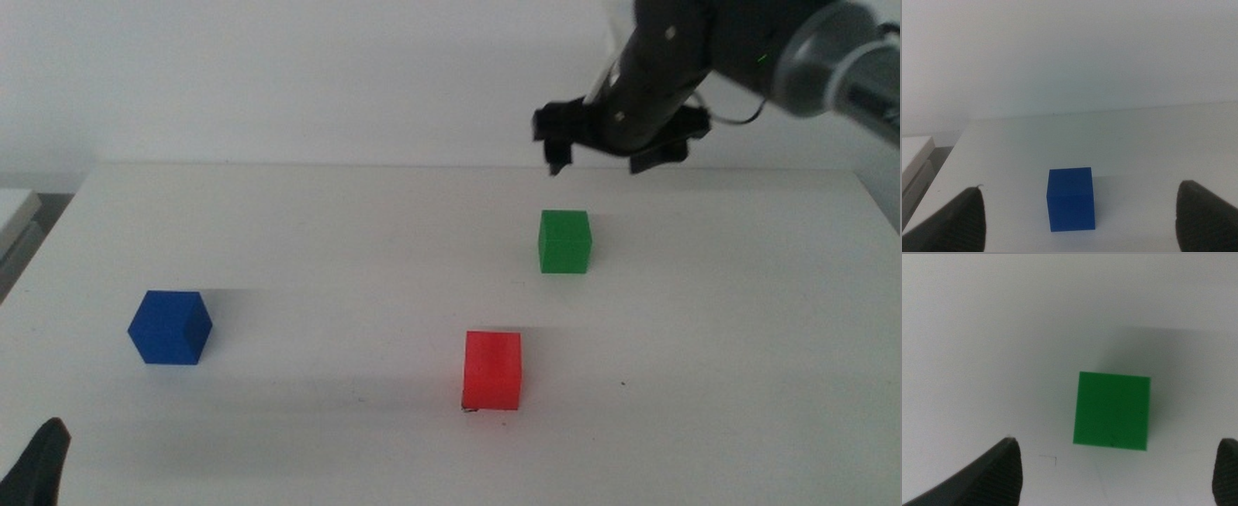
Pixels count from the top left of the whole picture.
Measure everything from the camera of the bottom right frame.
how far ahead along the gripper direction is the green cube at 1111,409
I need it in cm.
9.2cm
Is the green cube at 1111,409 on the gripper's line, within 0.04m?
yes
